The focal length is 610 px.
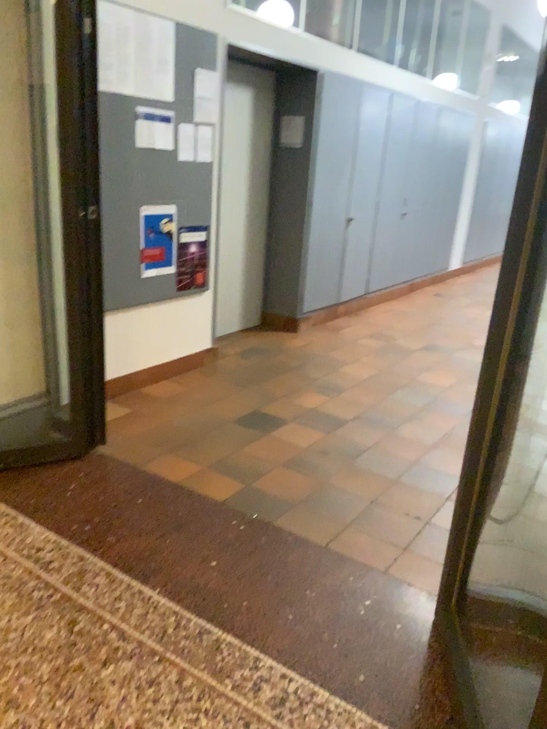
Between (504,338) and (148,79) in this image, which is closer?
(504,338)

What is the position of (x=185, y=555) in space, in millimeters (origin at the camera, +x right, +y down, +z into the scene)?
(-328, 747, 2275)

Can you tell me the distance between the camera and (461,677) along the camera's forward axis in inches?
65.9

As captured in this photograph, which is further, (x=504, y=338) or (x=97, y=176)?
(x=97, y=176)

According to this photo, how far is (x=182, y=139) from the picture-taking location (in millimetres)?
3721

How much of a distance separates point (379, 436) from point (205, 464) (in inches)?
40.8

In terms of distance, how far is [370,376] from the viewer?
4.36 metres

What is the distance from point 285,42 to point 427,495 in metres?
3.13

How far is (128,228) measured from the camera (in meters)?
3.52

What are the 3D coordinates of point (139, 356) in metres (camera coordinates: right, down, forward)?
(-0.85, 0.00, 3.89)

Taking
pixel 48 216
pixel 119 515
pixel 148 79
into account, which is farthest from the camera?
pixel 148 79

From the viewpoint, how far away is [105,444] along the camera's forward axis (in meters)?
3.09

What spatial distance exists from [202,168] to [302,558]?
2642 millimetres

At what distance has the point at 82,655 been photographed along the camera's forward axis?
1799 mm

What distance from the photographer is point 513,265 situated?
1.60 metres

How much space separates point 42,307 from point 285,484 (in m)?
1.48

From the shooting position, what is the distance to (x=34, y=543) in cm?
227

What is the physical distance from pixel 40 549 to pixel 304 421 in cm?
172

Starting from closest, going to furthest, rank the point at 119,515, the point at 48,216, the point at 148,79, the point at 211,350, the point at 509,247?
the point at 509,247, the point at 119,515, the point at 48,216, the point at 148,79, the point at 211,350

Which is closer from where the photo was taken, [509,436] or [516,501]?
[509,436]

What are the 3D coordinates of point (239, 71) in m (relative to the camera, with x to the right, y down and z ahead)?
(-0.25, -2.16, 4.57)

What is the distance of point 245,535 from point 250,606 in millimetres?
407

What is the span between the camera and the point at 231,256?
497 cm
